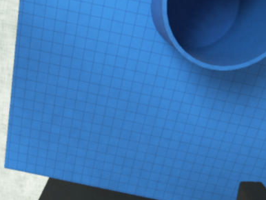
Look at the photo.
From this vantage point, how far off is point (x=261, y=49)?
A. 215mm B. 122mm
-> A. 215mm
Which object lies further away from the lens, point (x=255, y=154) or the mug located at (x=230, y=2)?
A. the mug located at (x=230, y=2) B. point (x=255, y=154)
-> B. point (x=255, y=154)
How much distance separates the camera from point (x=160, y=173)?
A. 1211mm B. 660mm C. 2221mm D. 360mm
-> D. 360mm
Give an estimate of the distance between point (x=160, y=173) and the mug located at (x=230, y=2).
A. 376mm B. 209mm
-> B. 209mm
So how far away from us is point (x=149, y=114) in this picture?
A. 337mm B. 696mm
-> A. 337mm
What's the length of the vector from point (x=261, y=49) to point (x=118, y=124)?
A. 314mm B. 179mm C. 551mm
-> B. 179mm
Checking: how far is point (x=255, y=154) from point (x=149, y=114)?
A. 63mm B. 137mm
-> B. 137mm
camera to point (x=98, y=50) distance pls
A. 314mm B. 167mm
-> A. 314mm
